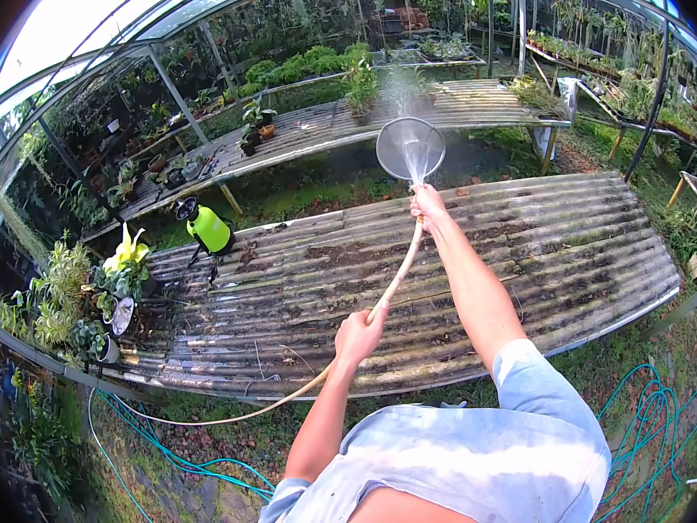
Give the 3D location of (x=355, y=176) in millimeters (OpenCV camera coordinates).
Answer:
(61, -732, 2244)

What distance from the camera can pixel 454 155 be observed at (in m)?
2.053

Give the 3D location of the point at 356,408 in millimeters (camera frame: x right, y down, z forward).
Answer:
(43, 813, 1331)

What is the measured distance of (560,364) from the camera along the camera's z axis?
1.135 metres

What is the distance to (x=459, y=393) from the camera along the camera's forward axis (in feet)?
4.104

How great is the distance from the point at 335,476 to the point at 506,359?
25.7cm

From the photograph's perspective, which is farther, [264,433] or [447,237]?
[264,433]

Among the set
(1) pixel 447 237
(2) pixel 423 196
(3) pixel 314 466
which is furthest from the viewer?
(2) pixel 423 196

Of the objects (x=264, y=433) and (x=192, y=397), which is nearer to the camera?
(x=264, y=433)

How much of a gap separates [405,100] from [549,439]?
199.1 cm

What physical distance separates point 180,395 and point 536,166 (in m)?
3.482

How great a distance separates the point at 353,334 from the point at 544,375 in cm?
33.0

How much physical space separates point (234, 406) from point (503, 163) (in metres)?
2.853

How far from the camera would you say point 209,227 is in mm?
1263

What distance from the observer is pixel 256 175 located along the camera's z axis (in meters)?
2.595

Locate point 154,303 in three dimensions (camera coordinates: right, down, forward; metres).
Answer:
(-1.217, 0.256, 1.342)

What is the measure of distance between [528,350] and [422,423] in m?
0.203

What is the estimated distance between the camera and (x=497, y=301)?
0.375m

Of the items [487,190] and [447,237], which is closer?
[447,237]

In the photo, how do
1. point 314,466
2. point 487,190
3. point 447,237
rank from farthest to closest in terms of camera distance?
point 487,190 > point 447,237 > point 314,466

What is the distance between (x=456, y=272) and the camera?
1.476 ft

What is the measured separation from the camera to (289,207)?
7.415 feet

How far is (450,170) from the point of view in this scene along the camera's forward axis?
2017mm
